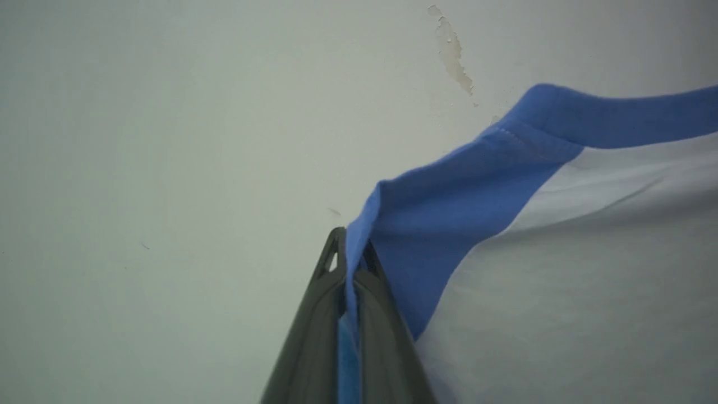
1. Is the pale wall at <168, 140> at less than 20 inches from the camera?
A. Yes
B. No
A. Yes
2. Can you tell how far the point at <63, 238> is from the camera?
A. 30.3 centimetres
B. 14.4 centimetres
A. 30.3 centimetres
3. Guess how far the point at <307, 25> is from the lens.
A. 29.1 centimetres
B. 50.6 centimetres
A. 29.1 centimetres
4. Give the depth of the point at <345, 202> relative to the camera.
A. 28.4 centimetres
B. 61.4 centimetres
A. 28.4 centimetres
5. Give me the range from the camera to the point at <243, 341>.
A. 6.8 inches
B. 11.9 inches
B. 11.9 inches
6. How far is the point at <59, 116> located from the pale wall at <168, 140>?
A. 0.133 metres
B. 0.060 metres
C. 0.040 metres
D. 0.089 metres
A. 0.133 metres
